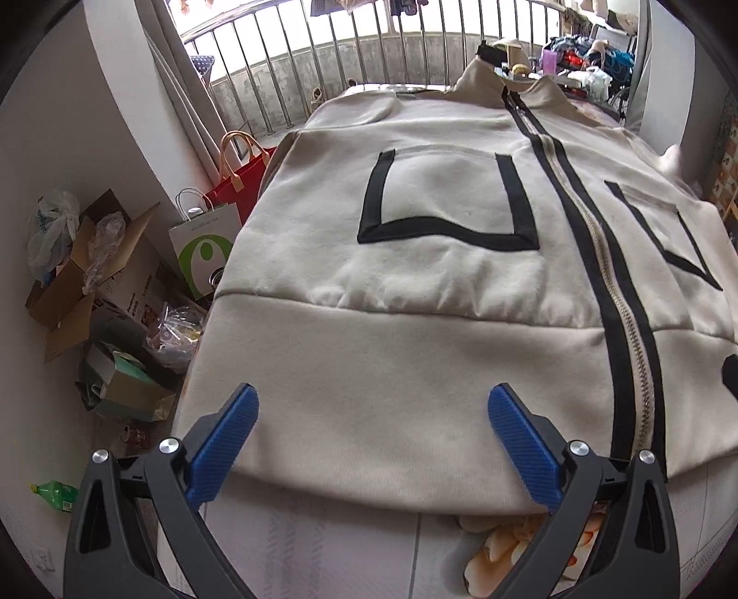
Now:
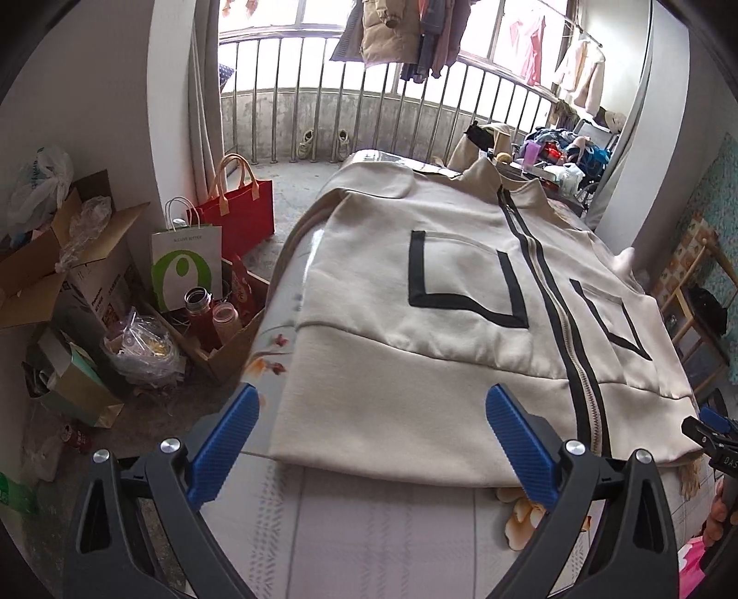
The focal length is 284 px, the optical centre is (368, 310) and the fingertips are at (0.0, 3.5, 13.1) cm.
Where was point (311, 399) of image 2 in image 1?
[208, 383]
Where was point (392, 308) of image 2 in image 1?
[333, 251]
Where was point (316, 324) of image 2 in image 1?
[224, 293]
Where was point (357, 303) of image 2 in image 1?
[278, 257]
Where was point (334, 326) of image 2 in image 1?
[241, 292]
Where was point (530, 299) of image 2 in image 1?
[541, 207]
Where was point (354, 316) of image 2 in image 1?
[269, 274]
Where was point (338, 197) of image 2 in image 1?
[292, 141]
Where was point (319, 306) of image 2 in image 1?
[232, 271]
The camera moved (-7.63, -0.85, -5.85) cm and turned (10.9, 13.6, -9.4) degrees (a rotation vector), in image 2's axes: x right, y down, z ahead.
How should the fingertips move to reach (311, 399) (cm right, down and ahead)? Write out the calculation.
Same point in image 1: (208, 383)
Lens distortion: too large to triangulate
Estimated depth ≈ 14.8 cm
Right of the camera ≈ -3.2 cm
Down from the camera ≈ 4.8 cm
Offset = (right, down, depth) − fingertips = (-3.2, 4.8, 14.8) − (0.0, 3.5, 13.1) = (-3.2, 1.3, 1.7) cm
Between the fingers? no
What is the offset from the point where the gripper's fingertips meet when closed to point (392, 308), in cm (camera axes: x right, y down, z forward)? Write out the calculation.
Same point in image 1: (333, 251)
Lens distortion: small
Without the rotation = (333, 251) rotated by (-10.9, -13.6, 9.4) degrees = (269, 293)
Shift in x = 269 − 392 = -123 px
Pixels from centre = 269 − 368 = -99 px
Depth = (focal length × move right − pixels from centre × move ahead) ÷ shift = (284 × (-7.63) − (-99) × (-5.85)) ÷ (-123) = (-2166.92 − 579.15) ÷ (-123) = -2746.07 ÷ (-123) = 22.3 cm
Right of the camera = (x − centre x) × depth ÷ focal length = (392 − 368) × 22.3 ÷ 284 = 1.9 cm
Down from the camera = (y − centre y) × depth ÷ focal length = (308 − 310) × 22.3 ÷ 284 = -0.2 cm
Offset = (right, down, depth) − fingertips = (1.9, -0.2, 22.3) − (0.0, 3.5, 13.1) = (1.9, -3.7, 9.2) cm
Between the fingers? no
